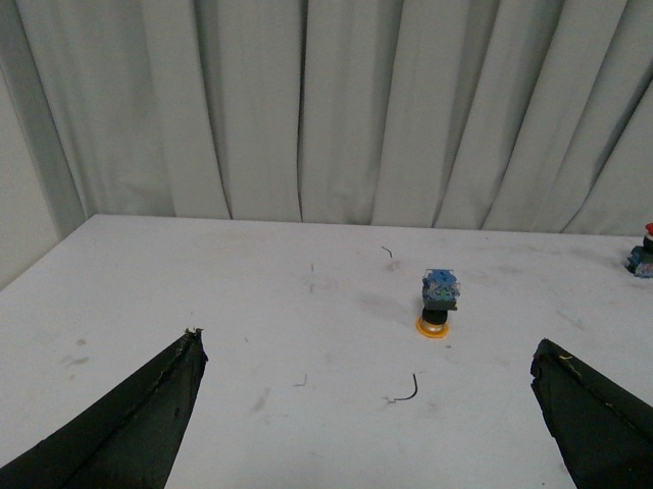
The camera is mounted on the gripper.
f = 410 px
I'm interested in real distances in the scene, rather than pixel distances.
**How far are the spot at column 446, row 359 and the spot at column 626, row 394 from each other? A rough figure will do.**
15 in

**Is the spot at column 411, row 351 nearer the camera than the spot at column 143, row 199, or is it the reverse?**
the spot at column 411, row 351

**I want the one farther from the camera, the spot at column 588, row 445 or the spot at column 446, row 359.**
the spot at column 446, row 359

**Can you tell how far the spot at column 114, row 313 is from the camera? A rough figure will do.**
20 in

